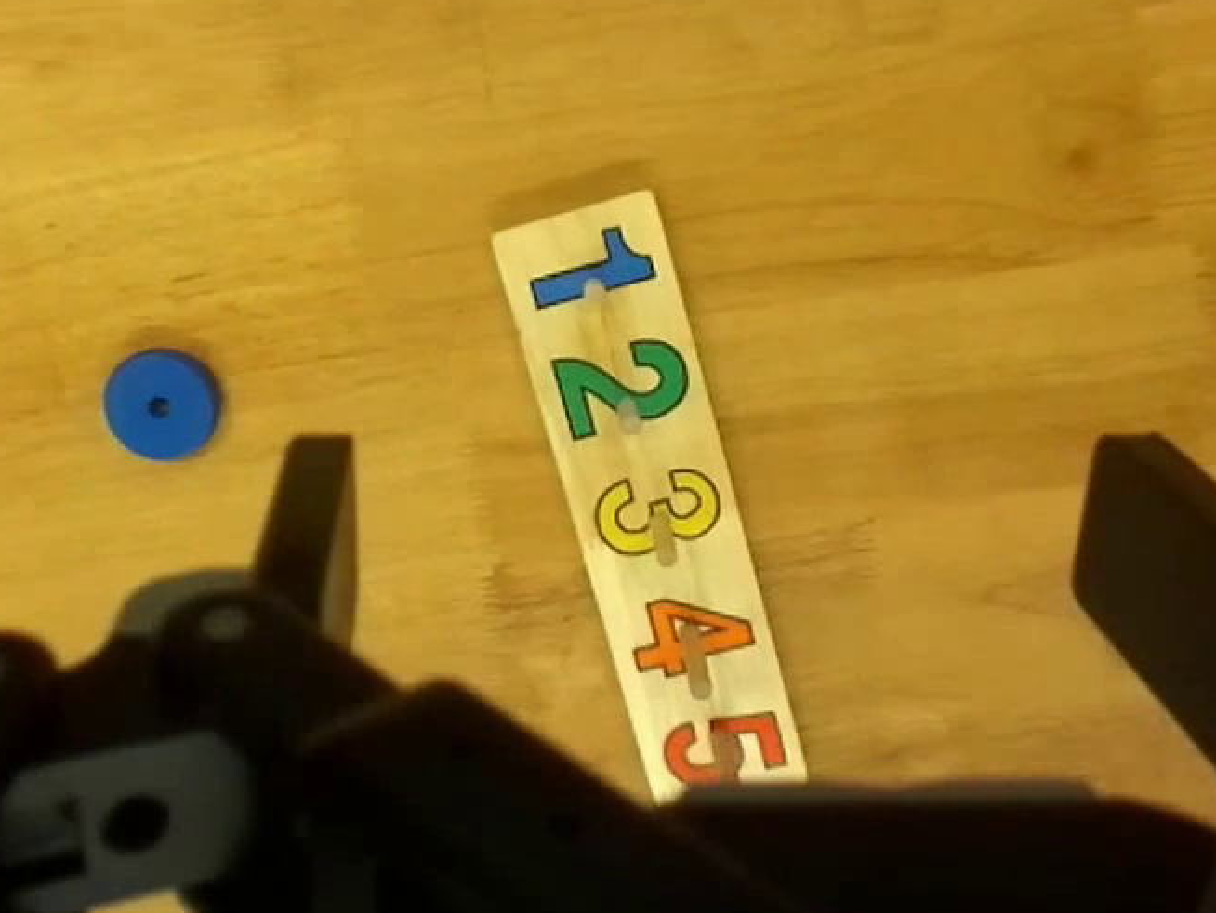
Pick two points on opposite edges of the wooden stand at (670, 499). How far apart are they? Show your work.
True size ≈ 5.4 cm
Edge pixels: (575, 527), (734, 481)
Apparent size = √((734 − 575)² + (527 − 481)²) = 166 px
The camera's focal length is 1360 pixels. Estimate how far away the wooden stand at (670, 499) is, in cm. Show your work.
Distance = focal length × true size / apparent size = 1360 × 5.4 / 166 = 44.2 cm
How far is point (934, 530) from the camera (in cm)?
45.3
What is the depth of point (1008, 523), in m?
0.450
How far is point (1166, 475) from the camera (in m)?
0.146
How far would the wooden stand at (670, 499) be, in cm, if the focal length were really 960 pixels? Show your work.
Distance = focal length × true size / apparent size = 960 × 5.4 / 166 = 31.2 cm
